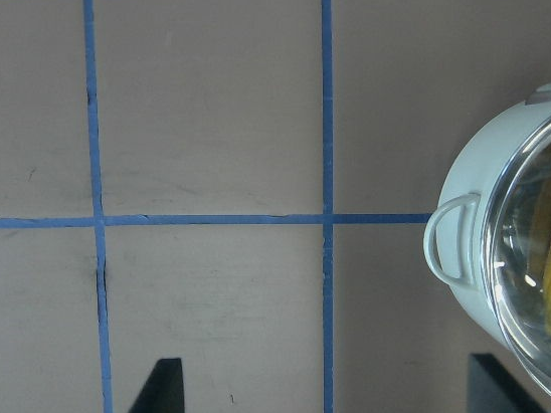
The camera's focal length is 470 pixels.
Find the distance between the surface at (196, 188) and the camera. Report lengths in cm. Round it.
Roughly 48 centimeters.
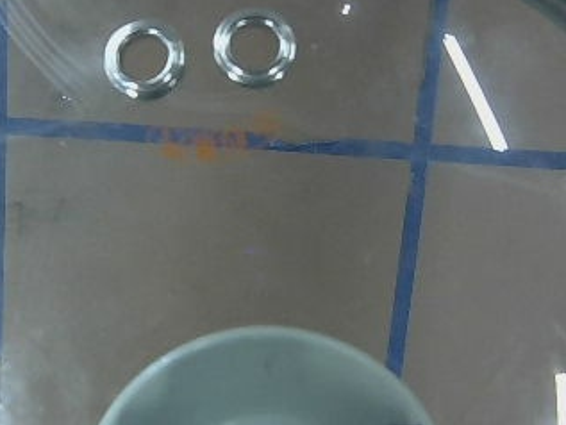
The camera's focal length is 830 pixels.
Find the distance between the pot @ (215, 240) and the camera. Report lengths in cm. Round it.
Roughly 46 centimeters.
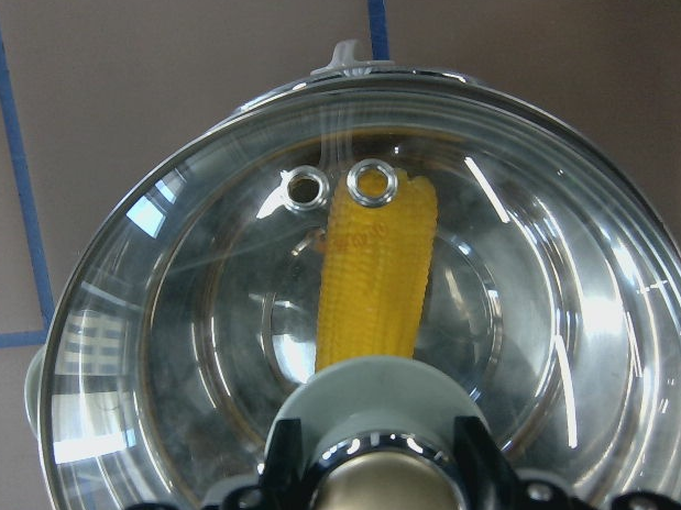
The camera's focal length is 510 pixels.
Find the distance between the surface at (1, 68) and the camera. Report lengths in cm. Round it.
Roughly 32 centimeters.
